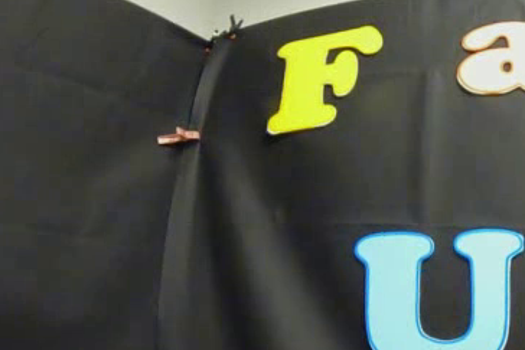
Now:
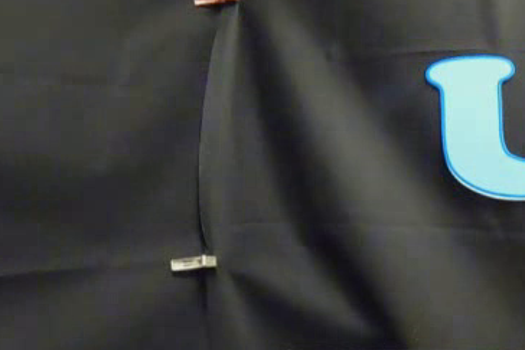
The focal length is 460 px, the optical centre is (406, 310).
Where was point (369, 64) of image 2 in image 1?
[307, 231]
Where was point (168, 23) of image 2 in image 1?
[132, 164]
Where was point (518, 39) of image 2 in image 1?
[440, 212]
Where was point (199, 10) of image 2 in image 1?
[163, 150]
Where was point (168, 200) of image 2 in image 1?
[130, 346]
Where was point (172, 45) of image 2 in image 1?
[136, 189]
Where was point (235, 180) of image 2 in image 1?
[190, 329]
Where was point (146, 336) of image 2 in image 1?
out of view
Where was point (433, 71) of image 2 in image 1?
[361, 246]
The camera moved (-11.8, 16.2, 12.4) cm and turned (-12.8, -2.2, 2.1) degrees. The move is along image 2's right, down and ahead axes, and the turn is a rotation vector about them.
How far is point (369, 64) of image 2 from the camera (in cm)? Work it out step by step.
Same point in image 1: (307, 231)
Lens distortion: too large to triangulate
Depth by eye ≈ 80.0 cm
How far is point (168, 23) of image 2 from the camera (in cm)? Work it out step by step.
Same point in image 1: (132, 164)
Lens distortion: too large to triangulate
Depth by eye ≈ 72.8 cm
